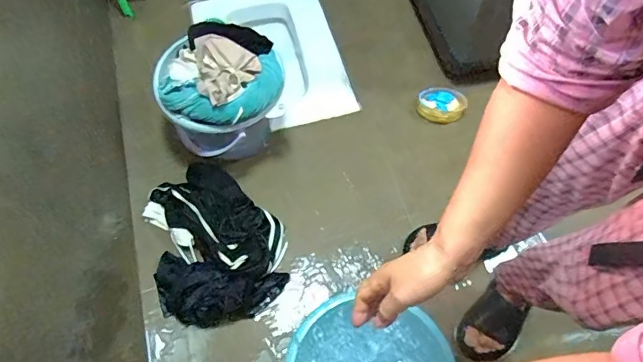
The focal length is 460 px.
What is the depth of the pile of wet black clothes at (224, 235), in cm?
114.0
